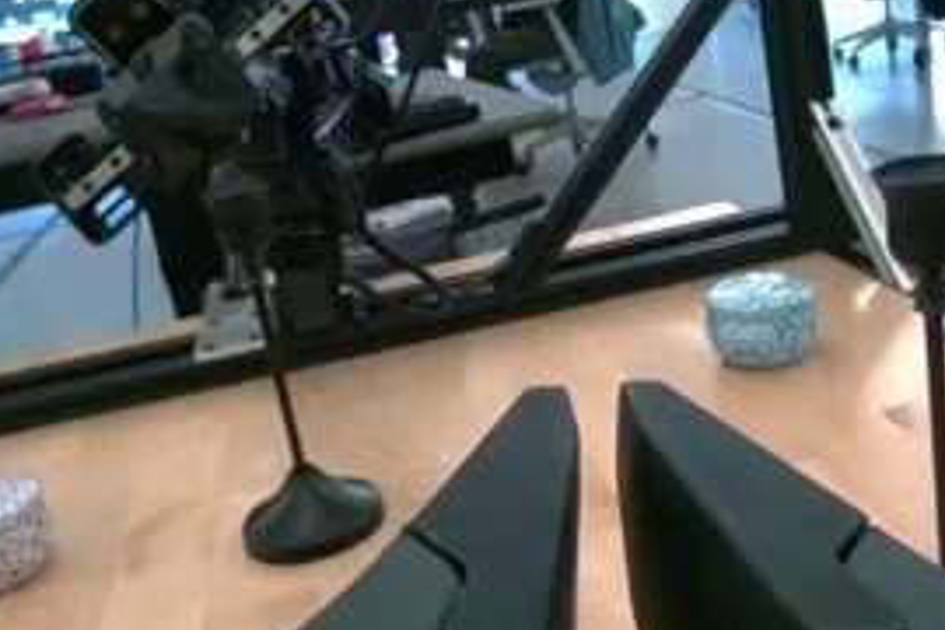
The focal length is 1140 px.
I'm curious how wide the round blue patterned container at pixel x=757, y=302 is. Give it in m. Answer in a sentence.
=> The round blue patterned container at pixel x=757, y=302 is roughly 0.059 m across.
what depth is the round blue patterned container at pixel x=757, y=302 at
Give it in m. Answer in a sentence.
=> In this image, the depth of the round blue patterned container at pixel x=757, y=302 is roughly 0.625 m.
